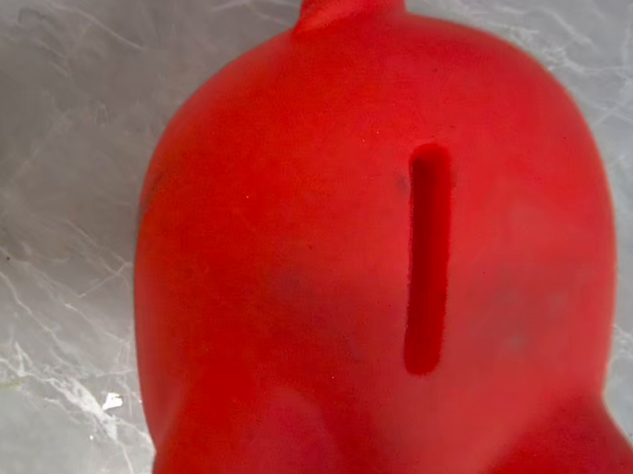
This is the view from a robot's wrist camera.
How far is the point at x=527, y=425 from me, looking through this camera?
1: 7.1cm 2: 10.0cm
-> 2
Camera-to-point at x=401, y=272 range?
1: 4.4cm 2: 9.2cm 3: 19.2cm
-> 2
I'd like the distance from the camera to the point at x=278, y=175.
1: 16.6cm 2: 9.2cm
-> 2
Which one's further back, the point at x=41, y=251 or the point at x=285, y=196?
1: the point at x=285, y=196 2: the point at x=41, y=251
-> 2
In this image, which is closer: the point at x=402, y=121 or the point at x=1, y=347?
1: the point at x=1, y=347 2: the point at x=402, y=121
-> 2
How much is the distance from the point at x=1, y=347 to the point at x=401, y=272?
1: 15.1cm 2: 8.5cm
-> 1
